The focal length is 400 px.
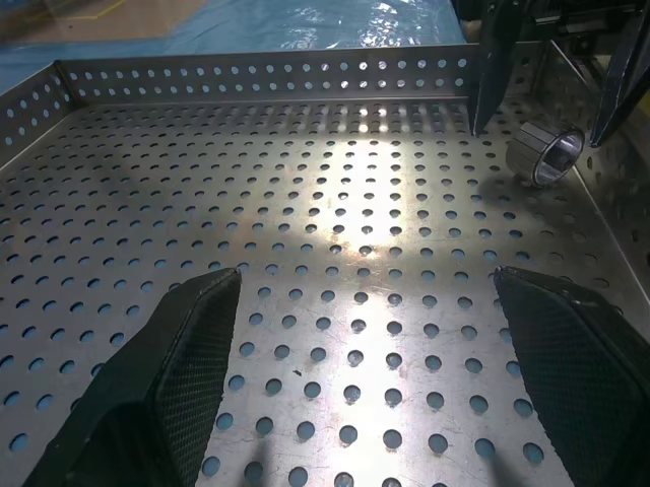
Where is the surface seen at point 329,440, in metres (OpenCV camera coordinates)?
(0.001, 0.071, 0.141)

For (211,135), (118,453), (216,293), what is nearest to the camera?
(118,453)

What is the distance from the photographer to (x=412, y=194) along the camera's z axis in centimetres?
23.5

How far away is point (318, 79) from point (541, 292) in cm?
28.3

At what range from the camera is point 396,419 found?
0.476 ft

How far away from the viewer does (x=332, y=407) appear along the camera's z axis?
0.150 m

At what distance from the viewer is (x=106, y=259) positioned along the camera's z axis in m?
0.216

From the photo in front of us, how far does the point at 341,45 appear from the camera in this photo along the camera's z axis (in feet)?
1.393

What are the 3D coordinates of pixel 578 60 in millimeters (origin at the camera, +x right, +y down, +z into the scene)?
(166, -121, 260)

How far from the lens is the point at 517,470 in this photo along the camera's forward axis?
0.131 meters

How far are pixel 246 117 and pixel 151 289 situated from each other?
177 millimetres

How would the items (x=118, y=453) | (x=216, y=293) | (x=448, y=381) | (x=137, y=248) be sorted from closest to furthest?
1. (x=118, y=453)
2. (x=216, y=293)
3. (x=448, y=381)
4. (x=137, y=248)

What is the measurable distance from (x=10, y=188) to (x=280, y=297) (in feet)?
0.751

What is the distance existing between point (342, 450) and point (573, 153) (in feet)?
0.645

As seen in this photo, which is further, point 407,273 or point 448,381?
point 407,273

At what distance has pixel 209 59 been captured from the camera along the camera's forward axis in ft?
1.062

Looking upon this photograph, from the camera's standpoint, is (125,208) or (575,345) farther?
(125,208)

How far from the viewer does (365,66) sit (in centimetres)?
31.5

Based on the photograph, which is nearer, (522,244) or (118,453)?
(118,453)

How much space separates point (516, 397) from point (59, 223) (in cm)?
26.2

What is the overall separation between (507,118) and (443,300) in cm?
18.1

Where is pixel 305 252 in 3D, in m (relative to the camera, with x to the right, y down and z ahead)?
(-0.011, 0.004, 0.207)

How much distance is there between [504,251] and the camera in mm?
199
